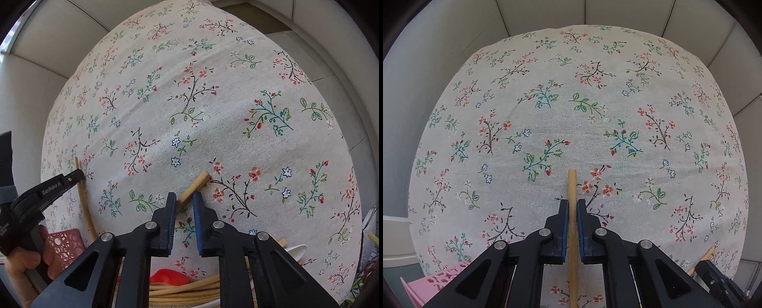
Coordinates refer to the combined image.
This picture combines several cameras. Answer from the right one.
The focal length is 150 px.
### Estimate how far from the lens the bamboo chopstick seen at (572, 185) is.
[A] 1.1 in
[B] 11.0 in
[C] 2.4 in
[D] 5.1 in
D

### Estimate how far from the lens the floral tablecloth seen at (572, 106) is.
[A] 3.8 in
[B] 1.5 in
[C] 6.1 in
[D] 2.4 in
C

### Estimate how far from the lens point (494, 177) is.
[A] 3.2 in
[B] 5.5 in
B

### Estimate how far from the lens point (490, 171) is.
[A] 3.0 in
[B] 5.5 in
B

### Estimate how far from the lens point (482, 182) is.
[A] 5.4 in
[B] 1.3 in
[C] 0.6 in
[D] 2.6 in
A

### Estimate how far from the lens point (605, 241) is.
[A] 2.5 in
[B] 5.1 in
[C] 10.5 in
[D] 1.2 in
A

